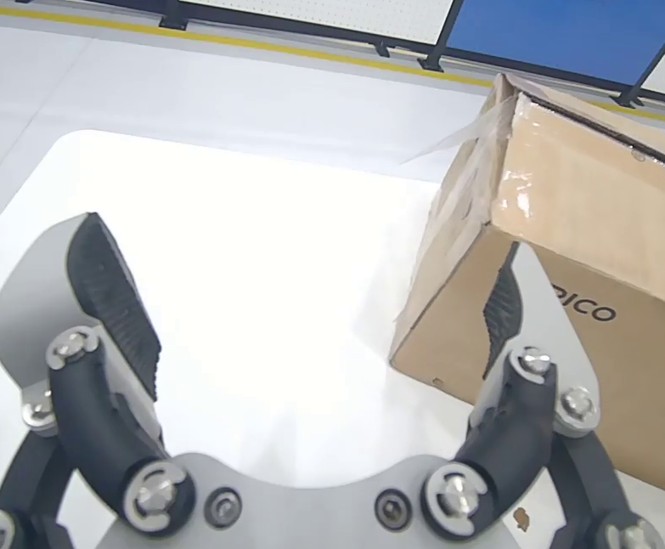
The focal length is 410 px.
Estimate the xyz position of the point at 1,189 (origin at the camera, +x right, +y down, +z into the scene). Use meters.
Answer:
(-0.956, -0.238, 1.064)

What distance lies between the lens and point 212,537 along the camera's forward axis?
6.6cm

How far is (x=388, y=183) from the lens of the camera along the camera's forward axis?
1.570ft

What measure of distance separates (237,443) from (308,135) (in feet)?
4.855

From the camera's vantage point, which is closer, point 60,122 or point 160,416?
point 160,416

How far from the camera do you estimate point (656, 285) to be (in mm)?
206

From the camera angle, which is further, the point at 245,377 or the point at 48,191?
the point at 48,191

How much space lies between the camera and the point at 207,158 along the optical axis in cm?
43.4

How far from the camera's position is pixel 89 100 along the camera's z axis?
1.396 meters

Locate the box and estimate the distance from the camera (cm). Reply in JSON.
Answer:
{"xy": [645, 285], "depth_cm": 20.4}

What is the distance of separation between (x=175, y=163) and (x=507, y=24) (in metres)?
2.497

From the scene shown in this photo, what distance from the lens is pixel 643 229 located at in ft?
0.734

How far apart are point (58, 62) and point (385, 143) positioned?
1.421 meters

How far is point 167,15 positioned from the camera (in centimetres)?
189.5

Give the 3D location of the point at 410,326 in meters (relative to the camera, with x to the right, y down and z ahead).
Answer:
(0.055, 0.037, 0.297)

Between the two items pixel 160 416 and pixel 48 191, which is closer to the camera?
pixel 160 416

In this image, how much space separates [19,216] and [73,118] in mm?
1284

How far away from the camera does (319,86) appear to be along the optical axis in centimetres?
187.2
